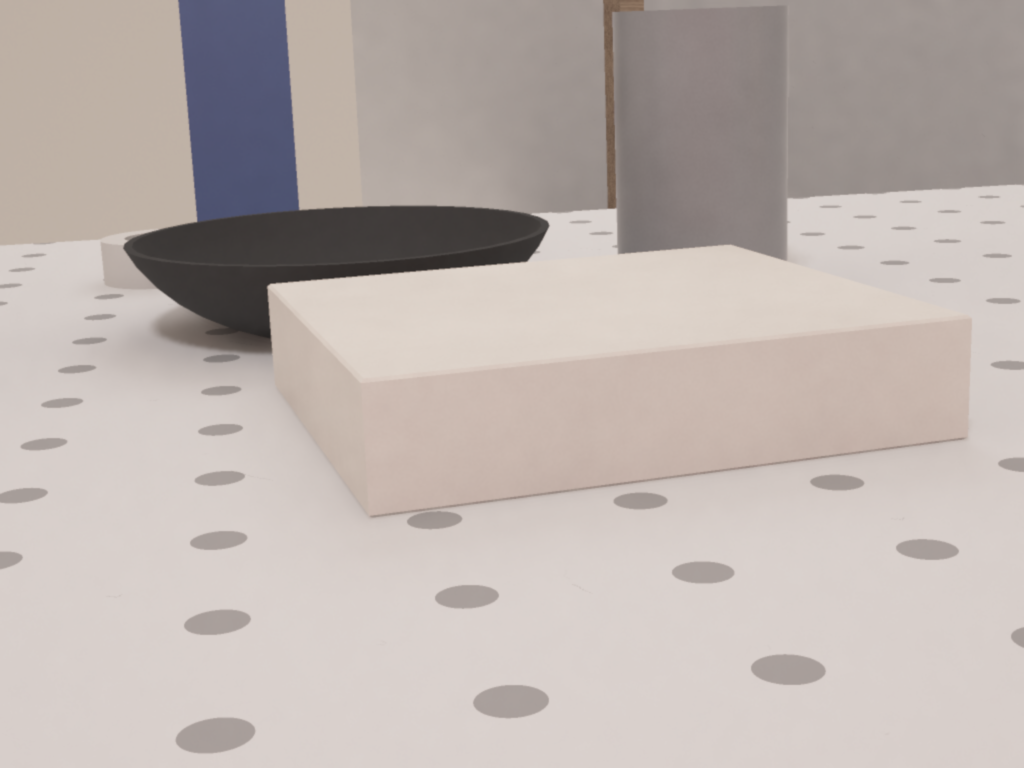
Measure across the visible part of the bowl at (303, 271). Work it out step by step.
Real size: about 13.1 cm
Endpoints: (157, 288), (539, 245)
Apparent size = sqrt((539 - 157)^2 + (288 - 245)^2) = 384 px
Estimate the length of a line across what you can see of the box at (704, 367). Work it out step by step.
Real size: about 18.2 cm
Endpoints: (289, 403), (970, 345)
Apparent size = sqrt((970 - 289)^2 + (403 - 345)^2) = 683 px
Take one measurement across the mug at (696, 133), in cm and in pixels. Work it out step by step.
Real size: about 6.3 cm
Endpoints: (615, 133), (787, 133)
Apparent size = 787 - 615 = 172 px
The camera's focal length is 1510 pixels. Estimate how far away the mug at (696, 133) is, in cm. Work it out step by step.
Distance from the camera = focal length * real size / apparent size = 1510 * 6.3 / 172 = 55.3 cm
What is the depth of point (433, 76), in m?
5.507
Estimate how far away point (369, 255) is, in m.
0.611
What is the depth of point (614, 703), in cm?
24.0
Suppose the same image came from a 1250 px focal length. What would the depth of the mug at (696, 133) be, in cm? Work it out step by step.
Distance from the camera = focal length * real size / apparent size = 1250 * 6.3 / 172 = 45.8 cm
